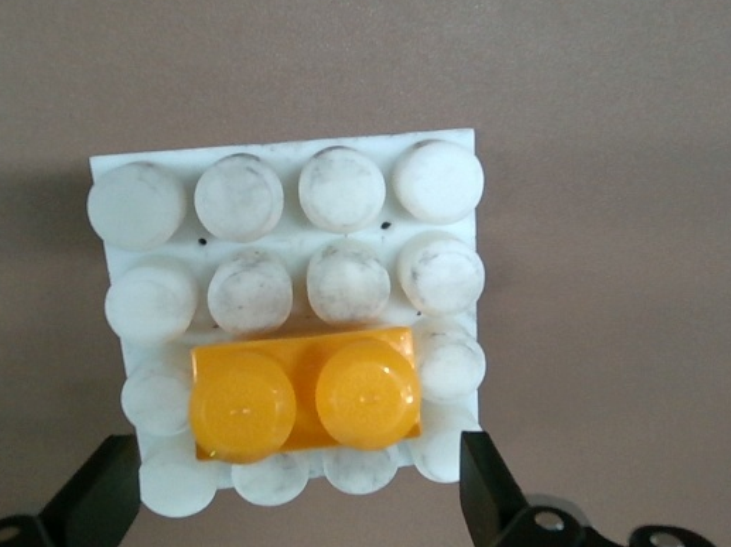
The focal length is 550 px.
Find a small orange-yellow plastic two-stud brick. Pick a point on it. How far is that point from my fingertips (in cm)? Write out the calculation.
Where the fingertips would meet: pixel (302, 443), depth ≈ 16.4 cm
Small orange-yellow plastic two-stud brick: pixel (270, 396), depth ≈ 13.3 cm
Forward = object depth - fingertip depth = 13.3 - 16.4 = -3.1 cm
Right of the fingertips ≈ -0.6 cm
Down from the fingertips ≈ -2.3 cm
Distance = sqrt(forward^2 + right^2 + down^2) = sqrt((-3.1)^2 + (-0.6)^2 + (-2.3)^2) = 3.9 cm
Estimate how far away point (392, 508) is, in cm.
22.3
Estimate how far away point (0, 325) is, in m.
0.191
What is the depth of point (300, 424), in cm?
14.2
